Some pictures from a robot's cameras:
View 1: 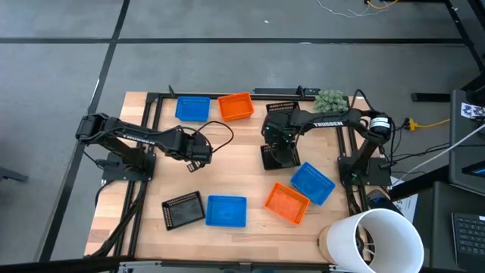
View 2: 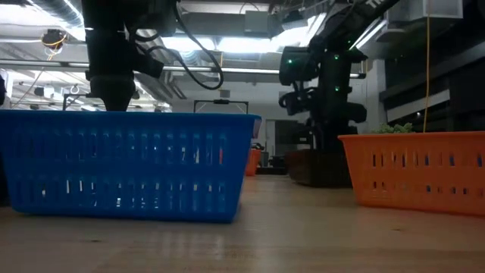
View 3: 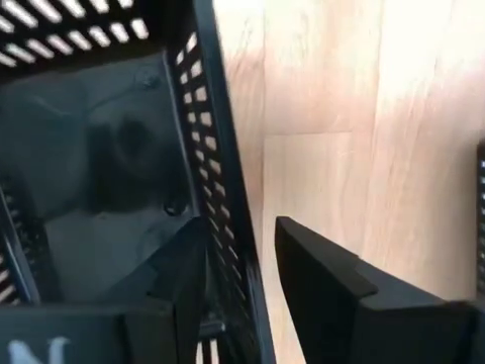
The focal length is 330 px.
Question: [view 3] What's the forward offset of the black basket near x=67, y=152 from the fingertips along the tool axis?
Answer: Around 1.5 inches to go.

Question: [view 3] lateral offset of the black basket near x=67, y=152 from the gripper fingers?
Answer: That's 2.7 inches to the left.

